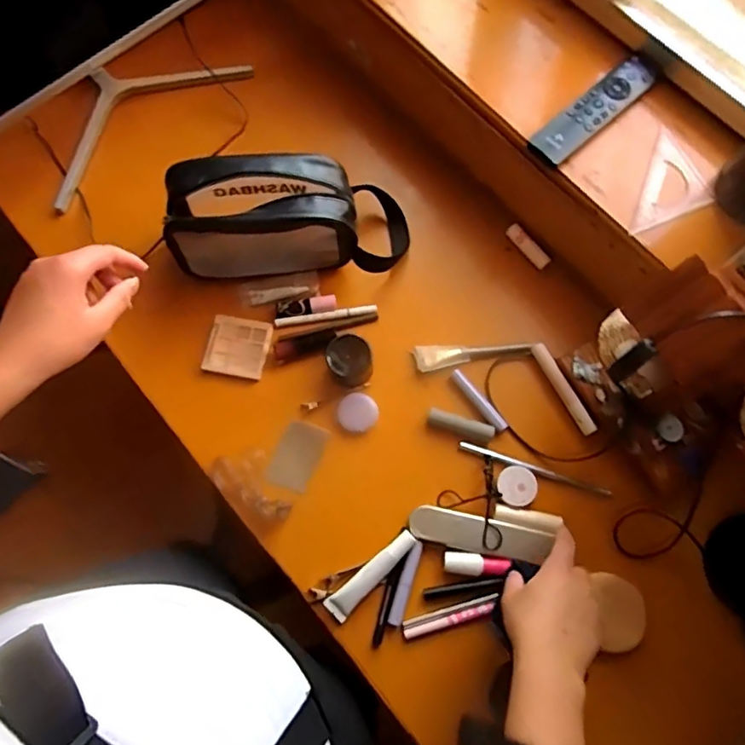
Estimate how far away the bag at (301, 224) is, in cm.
66.8
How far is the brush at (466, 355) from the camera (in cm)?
68.8
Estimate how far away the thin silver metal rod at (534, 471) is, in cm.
64.5
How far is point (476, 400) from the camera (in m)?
0.658
